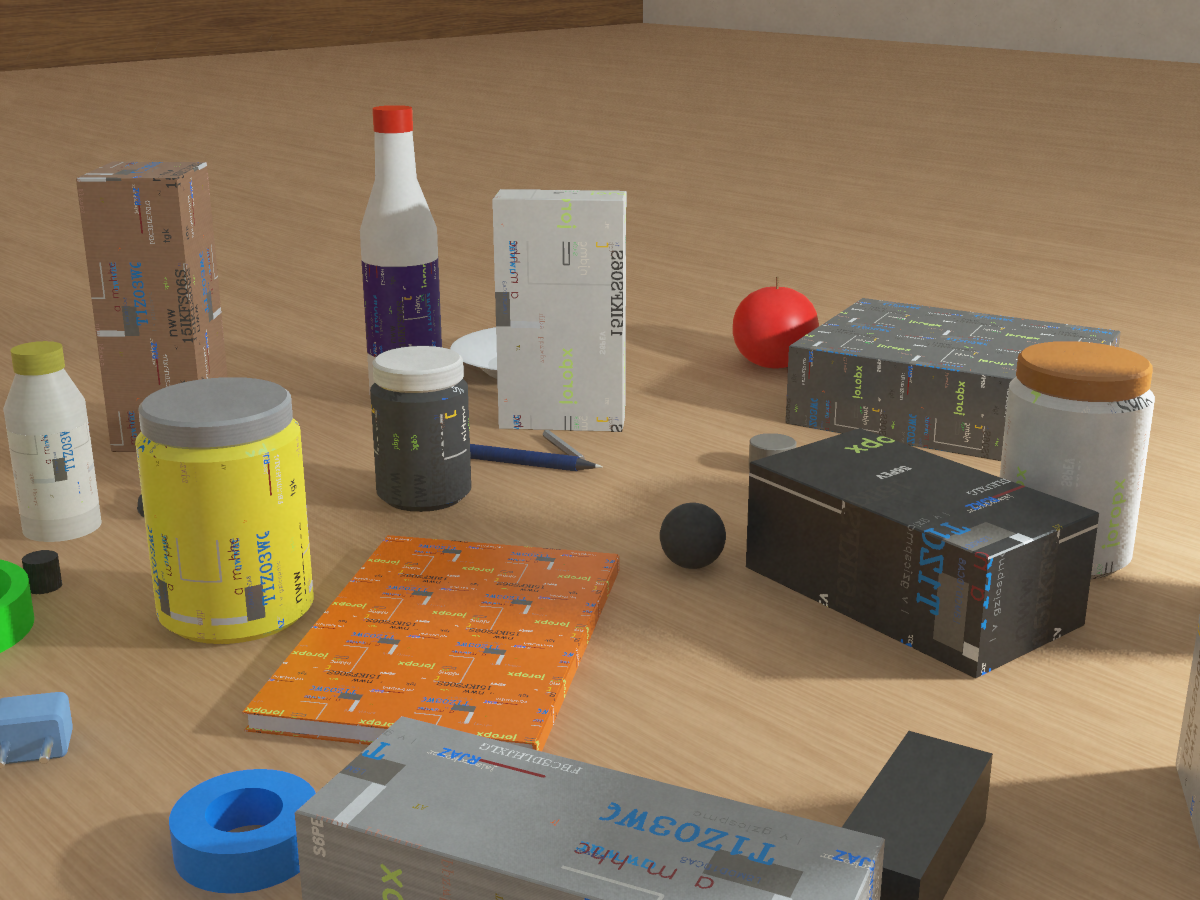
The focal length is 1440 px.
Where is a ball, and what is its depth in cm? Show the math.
Pixel: (692, 535)
Edges: (660, 536), (725, 536)
Size in the image = 725 − 660 = 65 px
Real size ≈ 3.8 cm
Distance = focal length × real size / size in the image = 1440 × 3.8 / 65 = 84.2 cm
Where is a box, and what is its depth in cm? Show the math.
Pixel: (560, 309)
Edges: (558, 190), (558, 430)
Size in the image = 430 − 190 = 240 px
Real size ≈ 18.1 cm
Distance = focal length × real size / size in the image = 1440 × 18.1 / 240 = 108.6 cm
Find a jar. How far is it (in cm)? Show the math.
Pixel: (1083, 435)
Edges: (1003, 448), (1144, 468)
Size in the image = √((1144 − 1003)² + (468 − 448)²) = 142 px
Real size ≈ 7.9 cm
Distance = focal length × real size / size in the image = 1440 × 7.9 / 142 = 80.1 cm
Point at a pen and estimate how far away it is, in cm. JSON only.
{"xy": [530, 458], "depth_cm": 102.1}
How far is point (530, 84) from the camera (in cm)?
325.5
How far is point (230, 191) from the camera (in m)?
2.027
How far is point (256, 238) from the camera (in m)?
1.738
